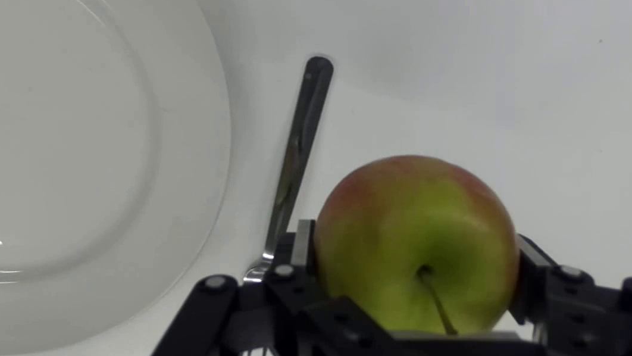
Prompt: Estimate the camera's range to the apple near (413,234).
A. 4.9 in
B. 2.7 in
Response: A.

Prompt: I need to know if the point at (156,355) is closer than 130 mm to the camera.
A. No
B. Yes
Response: B.

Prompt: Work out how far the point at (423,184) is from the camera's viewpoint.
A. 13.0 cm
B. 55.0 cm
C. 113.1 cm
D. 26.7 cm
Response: A.

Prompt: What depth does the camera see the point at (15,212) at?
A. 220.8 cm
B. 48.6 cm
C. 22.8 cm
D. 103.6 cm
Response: C.

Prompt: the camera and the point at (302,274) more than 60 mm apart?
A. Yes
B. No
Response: A.

